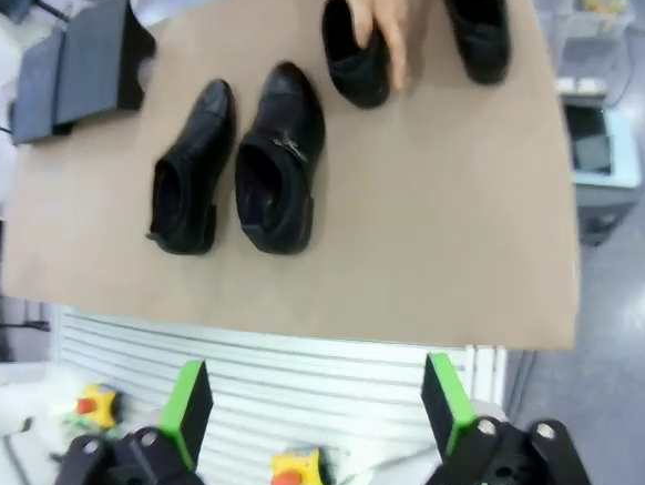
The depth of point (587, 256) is 1.188 metres.
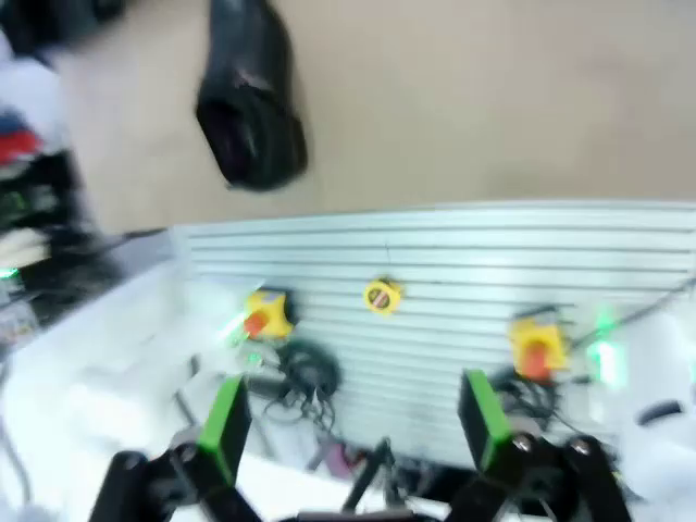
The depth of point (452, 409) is 0.703 metres.
